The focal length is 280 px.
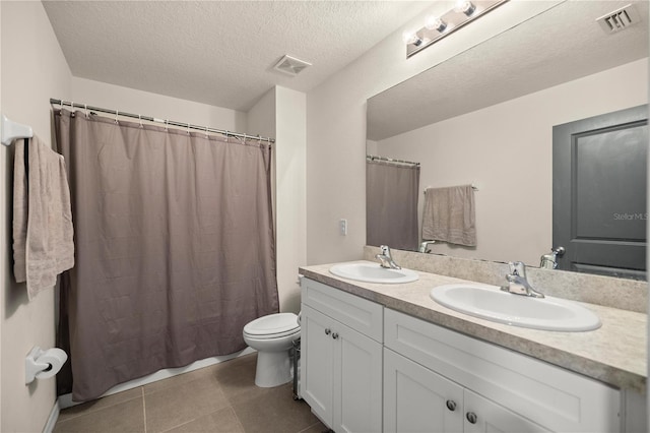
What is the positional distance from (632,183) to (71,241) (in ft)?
8.24

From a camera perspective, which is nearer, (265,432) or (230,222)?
(265,432)

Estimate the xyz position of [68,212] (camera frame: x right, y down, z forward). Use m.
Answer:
(-1.40, -0.02, 1.52)

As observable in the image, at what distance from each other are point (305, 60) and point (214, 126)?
1.25 metres

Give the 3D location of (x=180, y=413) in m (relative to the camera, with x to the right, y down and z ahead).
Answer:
(-0.89, 1.20, 1.71)

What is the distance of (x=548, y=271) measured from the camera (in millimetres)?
1111

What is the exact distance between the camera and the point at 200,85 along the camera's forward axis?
236 centimetres

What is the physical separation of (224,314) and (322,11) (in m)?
2.21

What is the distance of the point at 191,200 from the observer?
84.9 inches

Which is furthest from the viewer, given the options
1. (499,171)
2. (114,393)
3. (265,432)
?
(114,393)

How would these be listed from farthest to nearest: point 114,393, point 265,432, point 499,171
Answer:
point 114,393, point 265,432, point 499,171

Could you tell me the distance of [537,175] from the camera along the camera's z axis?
1.15 meters

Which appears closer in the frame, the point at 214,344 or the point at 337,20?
the point at 337,20

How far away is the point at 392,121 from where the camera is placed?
176cm

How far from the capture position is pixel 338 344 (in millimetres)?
1357

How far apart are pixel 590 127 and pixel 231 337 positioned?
2517 mm

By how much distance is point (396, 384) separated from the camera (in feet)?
3.50

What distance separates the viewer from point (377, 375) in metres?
1.14

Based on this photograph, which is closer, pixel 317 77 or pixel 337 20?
pixel 337 20

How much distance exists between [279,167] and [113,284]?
147 centimetres

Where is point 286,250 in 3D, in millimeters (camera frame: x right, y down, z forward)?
(-344, 307, 2523)

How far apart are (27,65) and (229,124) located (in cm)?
166

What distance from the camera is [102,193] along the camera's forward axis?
1849 millimetres
